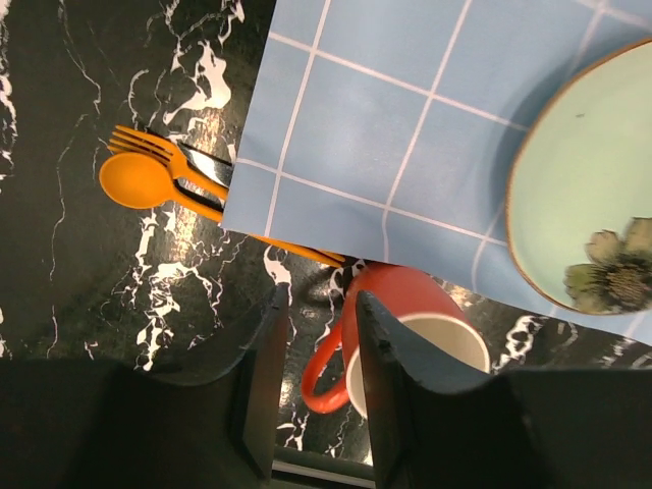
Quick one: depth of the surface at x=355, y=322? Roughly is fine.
It's 9 inches away.
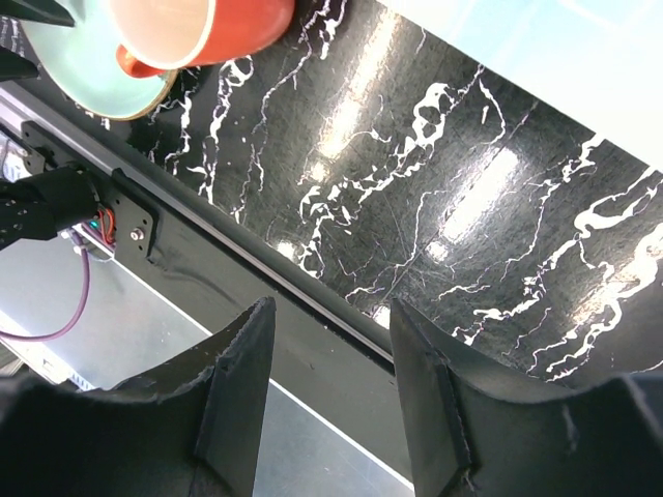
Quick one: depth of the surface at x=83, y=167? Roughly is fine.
It's 18 inches away.
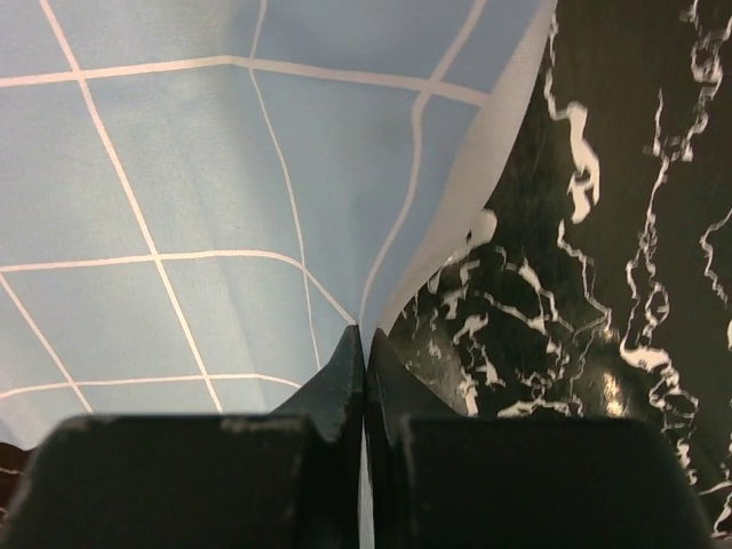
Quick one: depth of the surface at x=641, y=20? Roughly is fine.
It's 6 inches away.
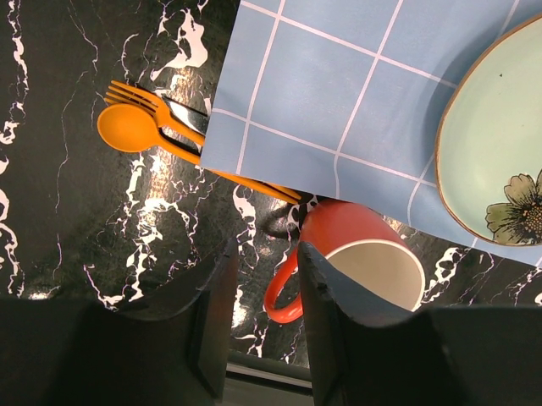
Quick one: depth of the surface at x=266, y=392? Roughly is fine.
It's 16 inches away.
